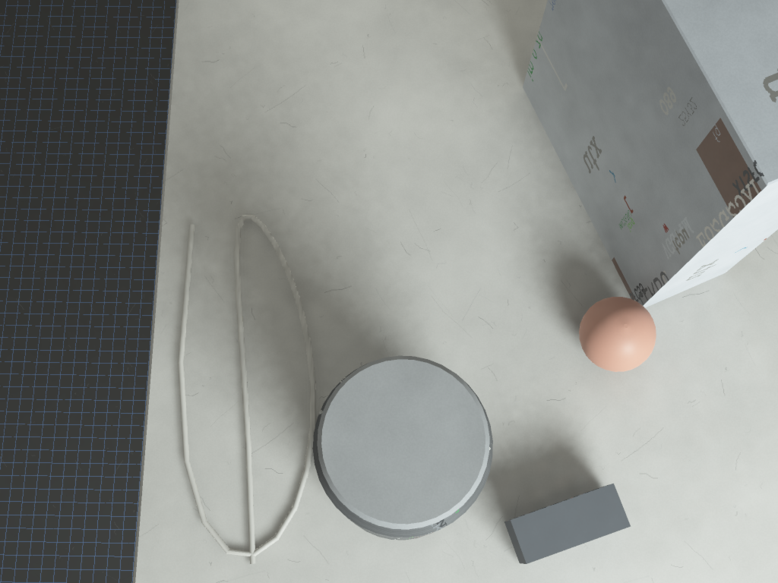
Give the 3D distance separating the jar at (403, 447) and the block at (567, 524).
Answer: about 145 mm
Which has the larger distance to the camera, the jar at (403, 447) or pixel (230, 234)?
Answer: pixel (230, 234)
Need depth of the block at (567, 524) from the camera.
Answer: about 531 mm
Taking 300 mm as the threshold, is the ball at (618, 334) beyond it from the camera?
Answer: yes
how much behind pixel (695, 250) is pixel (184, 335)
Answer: about 109 mm
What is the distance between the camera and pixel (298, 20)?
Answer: about 640 mm
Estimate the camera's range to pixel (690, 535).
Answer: about 558 mm
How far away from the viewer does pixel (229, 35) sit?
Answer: about 637 mm
